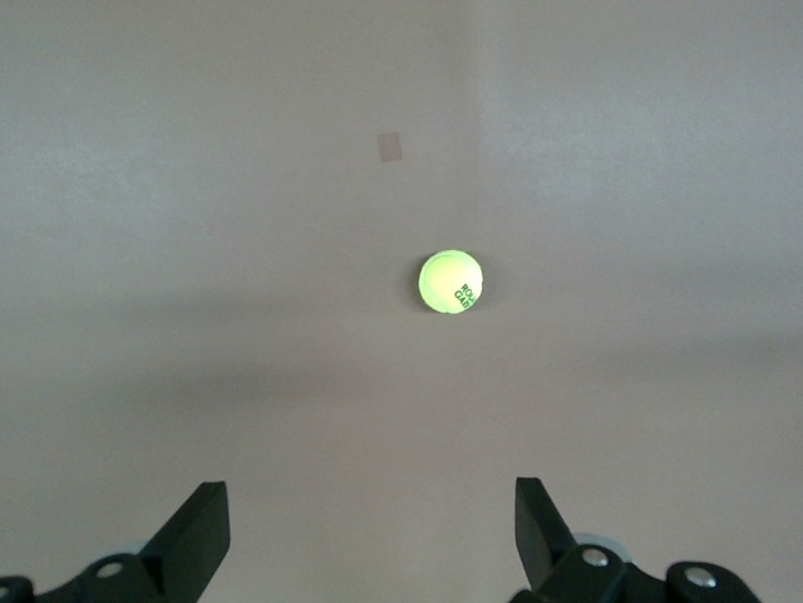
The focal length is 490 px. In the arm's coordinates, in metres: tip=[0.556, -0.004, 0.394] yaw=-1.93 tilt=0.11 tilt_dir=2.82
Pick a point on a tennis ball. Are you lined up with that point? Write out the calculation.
Tennis ball: at (449, 282)
Spot straight below the gripper: (394, 294)
Offset right in the picture ≈ 0.058 m
Offset up in the picture ≈ 0.019 m
Picture right, in the arm's axes = (cos(yaw), sin(yaw)) = (cos(-1.93), sin(-1.93)) = (-0.352, -0.936)
Picture up, in the arm's axes = (-sin(yaw), cos(yaw)) = (0.936, -0.352)
Move = offset right * picture right + offset up * picture up = 0.058 * (-0.352, -0.936) + 0.019 * (0.936, -0.352) = (-0.003, -0.061) m
New position = tip + move = (0.556, -0.004) + (-0.003, -0.061) = (0.553, -0.065) m
Length of the move = sqrt((-0.003)^2 + (-0.061)^2) = 0.061 m
Lined up (within 0.02 m)? 0.061 >= 0.02, so no
